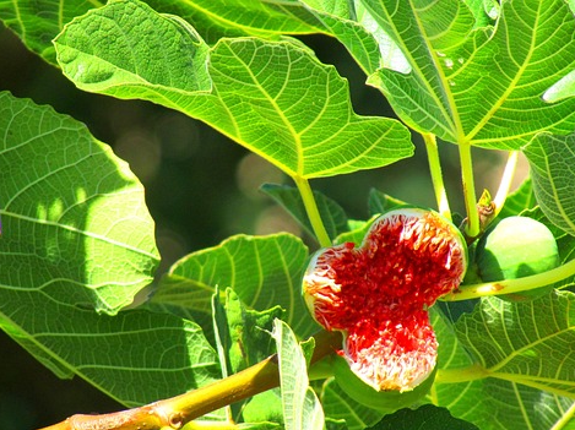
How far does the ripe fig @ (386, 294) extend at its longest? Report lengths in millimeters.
63
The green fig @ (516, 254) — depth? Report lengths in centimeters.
51.6
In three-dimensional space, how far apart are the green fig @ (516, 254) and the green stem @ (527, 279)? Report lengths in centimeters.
1.0
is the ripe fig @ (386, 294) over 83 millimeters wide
no
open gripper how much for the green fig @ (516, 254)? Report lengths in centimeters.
2.9
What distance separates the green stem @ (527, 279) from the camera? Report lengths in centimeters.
51.7
